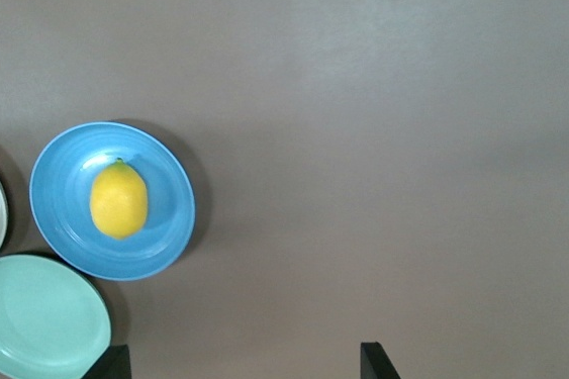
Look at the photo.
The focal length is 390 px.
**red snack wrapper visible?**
No

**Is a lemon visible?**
Yes

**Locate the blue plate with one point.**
(61, 201)

